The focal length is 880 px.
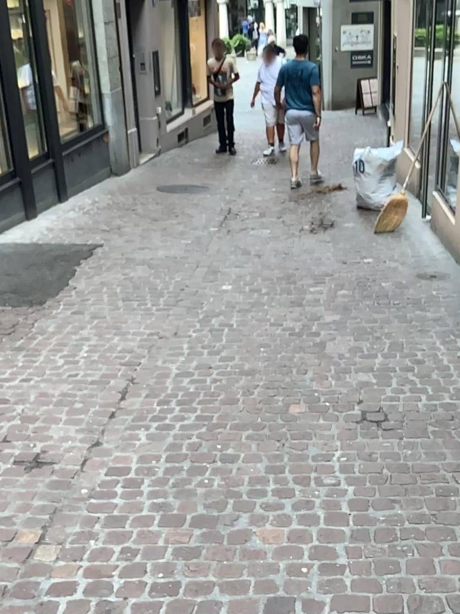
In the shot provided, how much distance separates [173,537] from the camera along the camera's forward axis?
305cm

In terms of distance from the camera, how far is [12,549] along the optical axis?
3014 mm

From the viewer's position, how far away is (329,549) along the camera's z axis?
291 cm

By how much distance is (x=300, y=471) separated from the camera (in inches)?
138

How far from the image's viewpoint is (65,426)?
4.06 m

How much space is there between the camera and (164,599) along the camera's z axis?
8.81ft

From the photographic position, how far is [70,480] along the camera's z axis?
3.53m

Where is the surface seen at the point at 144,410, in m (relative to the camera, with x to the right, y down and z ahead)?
(-0.41, 0.50, 4.22)

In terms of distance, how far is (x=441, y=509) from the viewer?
3126 millimetres

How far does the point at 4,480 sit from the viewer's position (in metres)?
3.54
